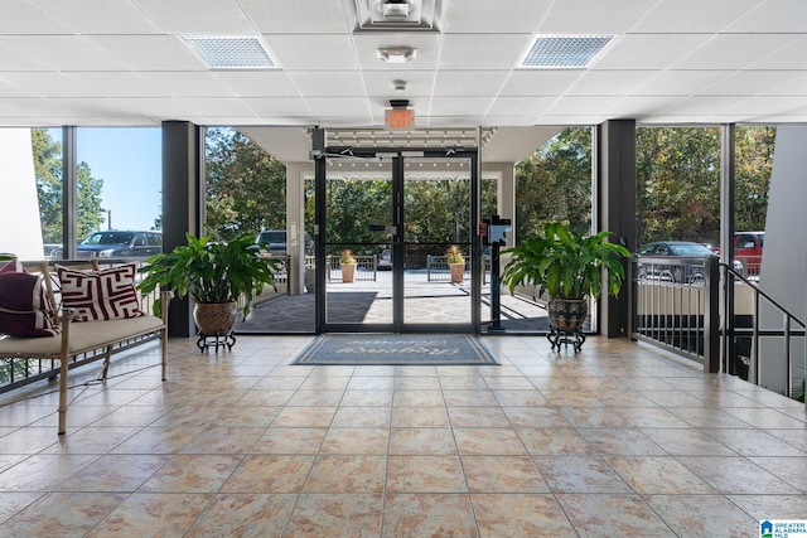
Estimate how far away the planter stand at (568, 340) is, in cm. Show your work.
Edges: (546, 337), (585, 338)
Real size ≈ 40.5 cm
Size in the image = √((585 − 546)² + (338 − 337)²) = 39 px
Focal length ≈ 510 px
Depth = focal length × real size / size in the image = 510 × 40.5 / 39 = 529.6 cm
